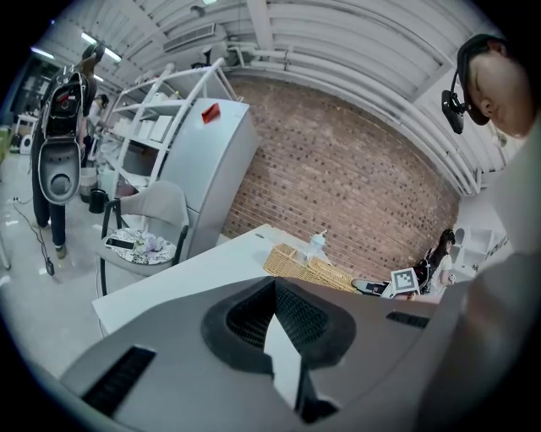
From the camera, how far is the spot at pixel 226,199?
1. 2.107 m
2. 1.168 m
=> 2
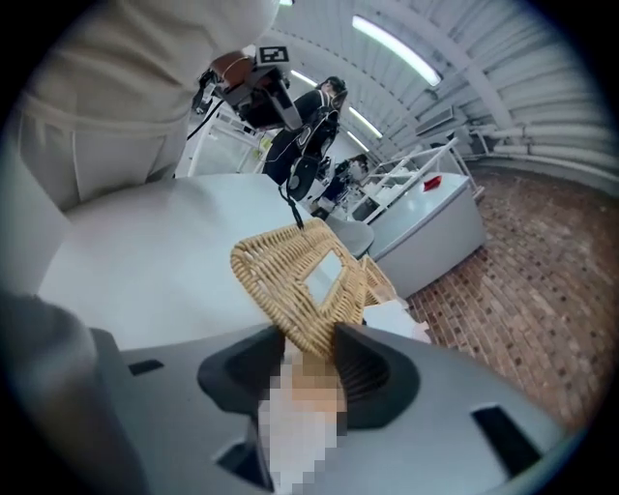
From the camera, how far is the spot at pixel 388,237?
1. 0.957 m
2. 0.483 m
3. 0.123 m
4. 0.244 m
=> 1
